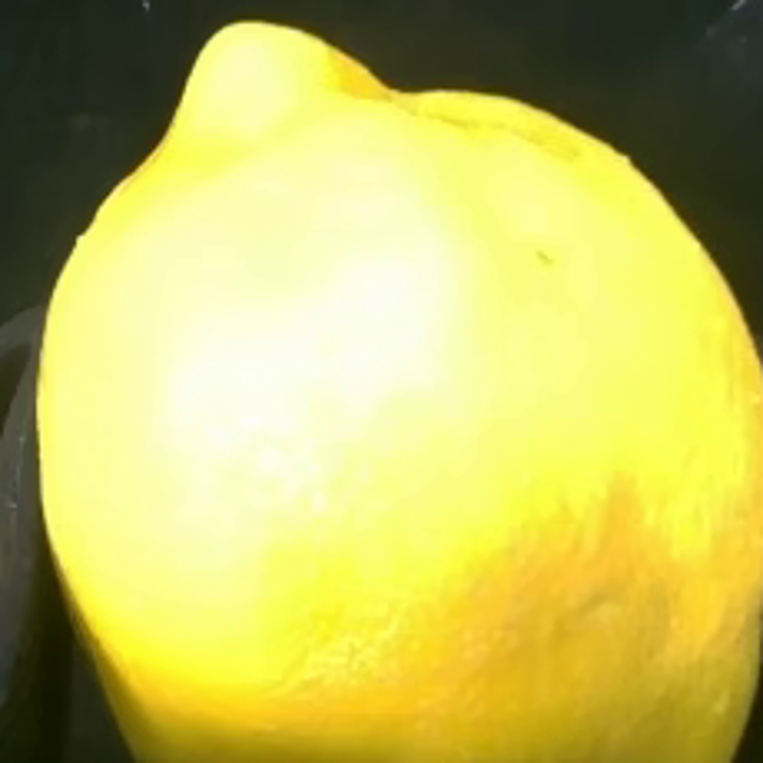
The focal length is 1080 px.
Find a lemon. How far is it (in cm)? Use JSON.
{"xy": [409, 406], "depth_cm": 7.6}
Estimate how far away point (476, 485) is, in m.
0.076
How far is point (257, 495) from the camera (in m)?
0.077
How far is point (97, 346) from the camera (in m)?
0.087
